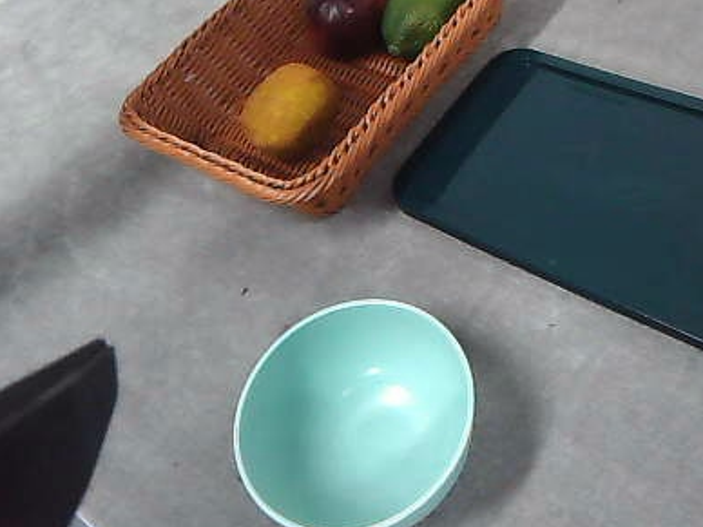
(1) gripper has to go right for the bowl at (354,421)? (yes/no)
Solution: No
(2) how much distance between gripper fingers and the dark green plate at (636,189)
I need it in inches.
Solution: 15.7 inches
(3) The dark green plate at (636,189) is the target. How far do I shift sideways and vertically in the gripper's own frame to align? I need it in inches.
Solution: Right: 5.3 inches, then down: 4.8 inches
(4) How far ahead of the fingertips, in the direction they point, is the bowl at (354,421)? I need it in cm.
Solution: 25.6 centimeters
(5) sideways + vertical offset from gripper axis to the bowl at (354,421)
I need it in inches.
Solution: Left: 1.3 inches, then down: 8.4 inches
